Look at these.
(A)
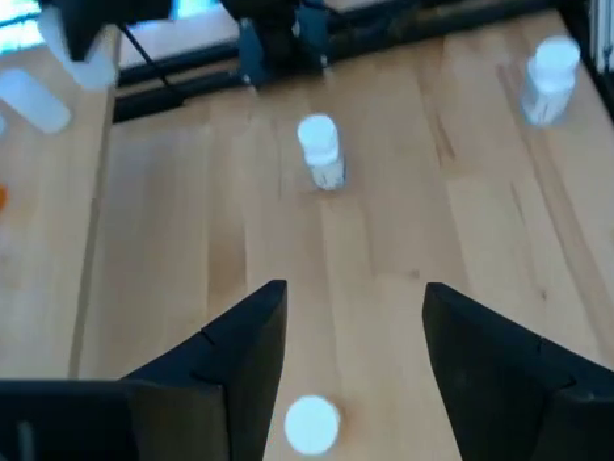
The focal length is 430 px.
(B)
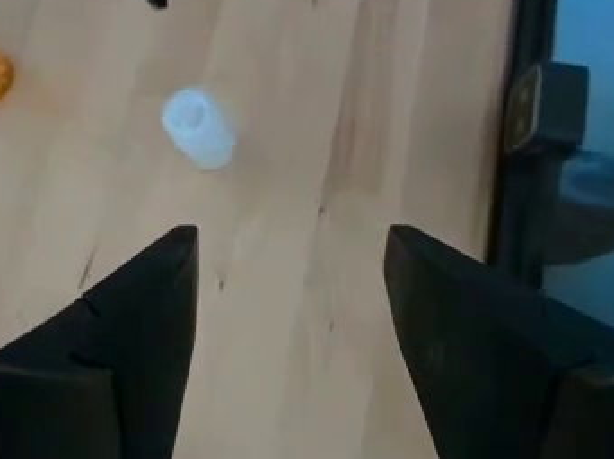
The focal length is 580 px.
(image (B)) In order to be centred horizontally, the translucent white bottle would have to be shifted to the right.
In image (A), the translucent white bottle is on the left.
